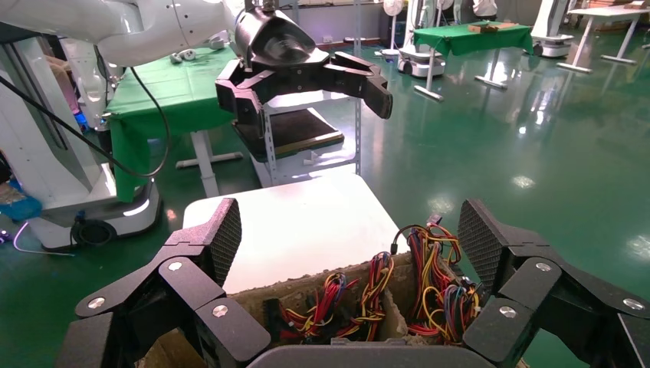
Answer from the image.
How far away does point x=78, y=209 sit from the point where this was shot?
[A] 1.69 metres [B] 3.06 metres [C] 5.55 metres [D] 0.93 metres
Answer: [A] 1.69 metres
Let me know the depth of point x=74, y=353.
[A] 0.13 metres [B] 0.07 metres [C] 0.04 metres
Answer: [B] 0.07 metres
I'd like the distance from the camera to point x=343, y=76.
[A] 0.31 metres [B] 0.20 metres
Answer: [A] 0.31 metres
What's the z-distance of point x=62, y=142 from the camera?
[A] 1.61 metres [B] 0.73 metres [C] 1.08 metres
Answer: [A] 1.61 metres
